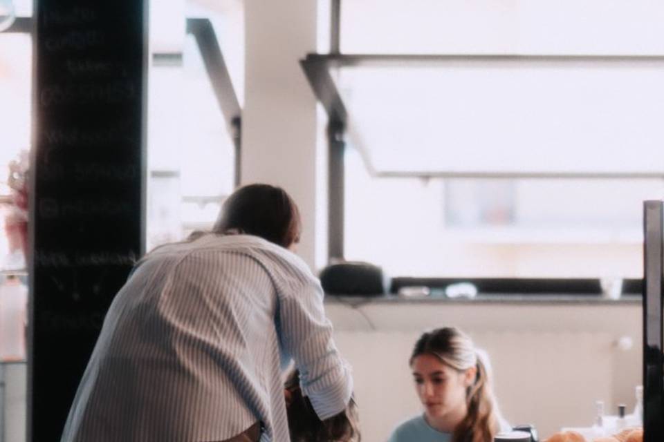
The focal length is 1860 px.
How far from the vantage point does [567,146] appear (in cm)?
746

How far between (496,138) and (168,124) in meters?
2.52

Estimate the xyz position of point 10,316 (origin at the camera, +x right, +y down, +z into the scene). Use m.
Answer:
(-0.80, 0.24, 4.65)

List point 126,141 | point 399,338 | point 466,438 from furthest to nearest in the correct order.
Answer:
point 399,338
point 466,438
point 126,141

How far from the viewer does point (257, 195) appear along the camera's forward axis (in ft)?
12.3

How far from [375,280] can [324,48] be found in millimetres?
967

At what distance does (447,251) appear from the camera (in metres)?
7.85

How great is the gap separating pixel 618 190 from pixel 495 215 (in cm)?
53

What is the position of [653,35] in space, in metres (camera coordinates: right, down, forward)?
(1.26, -0.73, 7.33)

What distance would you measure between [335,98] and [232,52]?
75cm

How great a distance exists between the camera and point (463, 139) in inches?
293

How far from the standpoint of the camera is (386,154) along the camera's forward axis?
7509mm

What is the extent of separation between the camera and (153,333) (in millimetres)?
3318

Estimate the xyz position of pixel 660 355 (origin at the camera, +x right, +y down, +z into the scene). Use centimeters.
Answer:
(50, 20, 281)

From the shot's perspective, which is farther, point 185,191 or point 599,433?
point 185,191

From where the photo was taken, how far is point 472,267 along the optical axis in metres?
7.88

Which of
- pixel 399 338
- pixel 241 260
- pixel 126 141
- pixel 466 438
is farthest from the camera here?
pixel 399 338

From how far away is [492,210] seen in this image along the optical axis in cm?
791

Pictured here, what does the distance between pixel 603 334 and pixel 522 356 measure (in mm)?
313

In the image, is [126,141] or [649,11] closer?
[126,141]

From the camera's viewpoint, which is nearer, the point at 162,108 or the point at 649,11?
the point at 162,108

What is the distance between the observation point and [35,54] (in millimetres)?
4467

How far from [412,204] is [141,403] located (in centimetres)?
461
